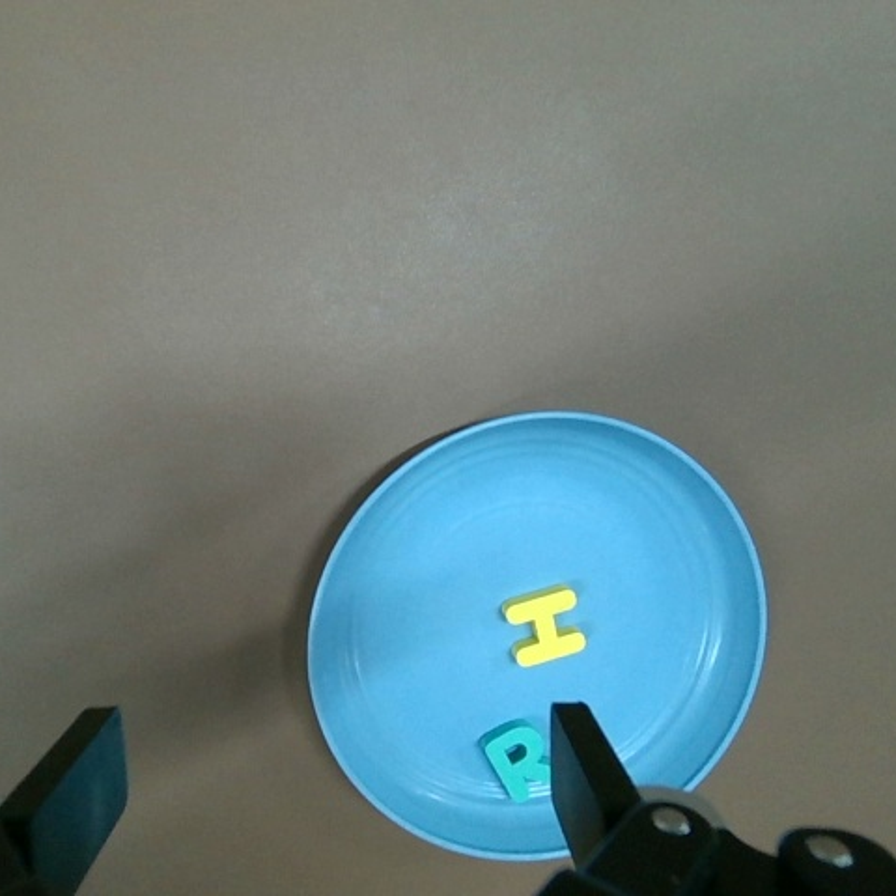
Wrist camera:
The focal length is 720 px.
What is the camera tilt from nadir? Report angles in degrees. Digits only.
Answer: 13
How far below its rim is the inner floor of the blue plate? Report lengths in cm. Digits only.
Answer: 1.9
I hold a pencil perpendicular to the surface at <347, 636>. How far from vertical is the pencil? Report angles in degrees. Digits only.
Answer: 28
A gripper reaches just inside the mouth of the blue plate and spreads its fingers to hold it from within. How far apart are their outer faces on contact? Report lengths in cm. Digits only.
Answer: 18.9
